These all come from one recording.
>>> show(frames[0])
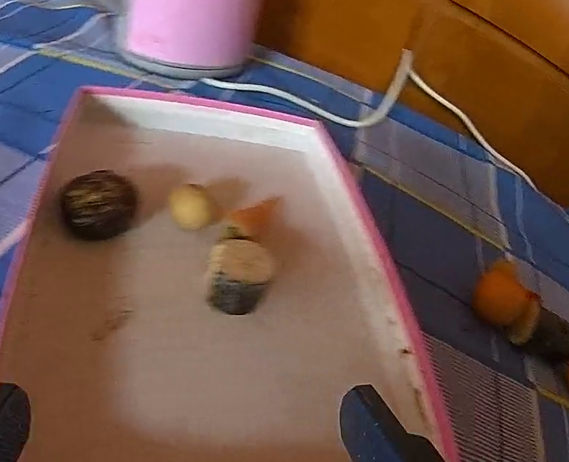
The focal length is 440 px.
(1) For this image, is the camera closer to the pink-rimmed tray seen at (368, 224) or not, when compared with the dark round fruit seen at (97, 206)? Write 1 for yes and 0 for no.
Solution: 0
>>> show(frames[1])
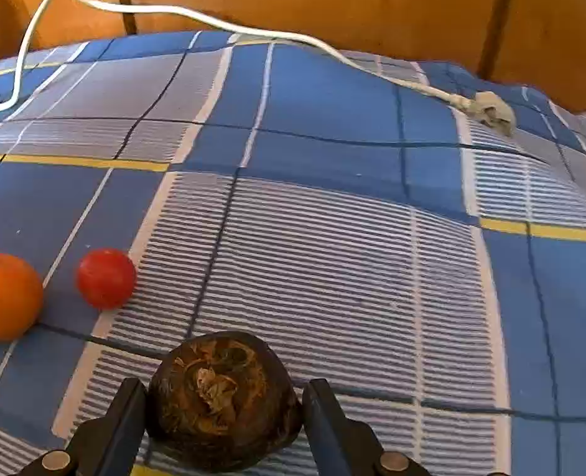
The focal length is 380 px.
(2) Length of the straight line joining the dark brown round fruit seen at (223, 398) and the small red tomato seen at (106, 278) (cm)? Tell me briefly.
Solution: Just about 7.0 cm.
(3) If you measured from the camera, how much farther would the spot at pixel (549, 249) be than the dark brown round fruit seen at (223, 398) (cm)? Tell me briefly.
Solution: Just about 8.8 cm.
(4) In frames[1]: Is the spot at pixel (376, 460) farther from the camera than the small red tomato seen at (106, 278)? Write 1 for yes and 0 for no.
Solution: 0
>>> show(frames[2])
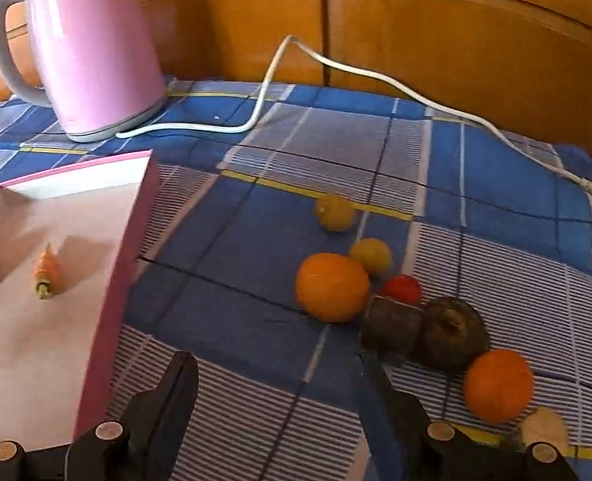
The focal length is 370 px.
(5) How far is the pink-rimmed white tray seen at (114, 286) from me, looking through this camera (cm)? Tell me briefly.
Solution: Somewhere near 19.2 cm.
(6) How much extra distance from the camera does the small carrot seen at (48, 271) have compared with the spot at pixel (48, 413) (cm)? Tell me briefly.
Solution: Roughly 5.8 cm.
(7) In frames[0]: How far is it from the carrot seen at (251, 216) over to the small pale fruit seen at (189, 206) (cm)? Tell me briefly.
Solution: Around 3.5 cm.
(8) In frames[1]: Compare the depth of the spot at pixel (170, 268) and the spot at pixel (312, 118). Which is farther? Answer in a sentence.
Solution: It's the spot at pixel (312, 118).
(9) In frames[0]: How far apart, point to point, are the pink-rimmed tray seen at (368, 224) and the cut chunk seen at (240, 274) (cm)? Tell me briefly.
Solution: approx 9.8 cm
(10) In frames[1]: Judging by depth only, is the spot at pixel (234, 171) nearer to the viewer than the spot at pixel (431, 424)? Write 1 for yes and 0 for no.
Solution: 0
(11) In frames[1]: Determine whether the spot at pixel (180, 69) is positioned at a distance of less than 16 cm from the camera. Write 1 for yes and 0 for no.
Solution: 0
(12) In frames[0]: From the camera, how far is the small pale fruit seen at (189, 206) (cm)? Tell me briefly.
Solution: Close to 23.5 cm.
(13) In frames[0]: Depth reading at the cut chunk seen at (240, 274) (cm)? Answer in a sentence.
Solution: The depth is 20.2 cm.
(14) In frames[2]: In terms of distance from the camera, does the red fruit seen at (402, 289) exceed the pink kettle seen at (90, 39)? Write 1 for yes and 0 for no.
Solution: 0
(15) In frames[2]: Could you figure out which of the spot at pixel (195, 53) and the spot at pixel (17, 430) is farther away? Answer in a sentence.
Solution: The spot at pixel (195, 53), it's more distant.
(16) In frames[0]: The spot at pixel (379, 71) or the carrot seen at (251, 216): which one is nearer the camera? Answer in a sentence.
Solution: The carrot seen at (251, 216) sits closer.
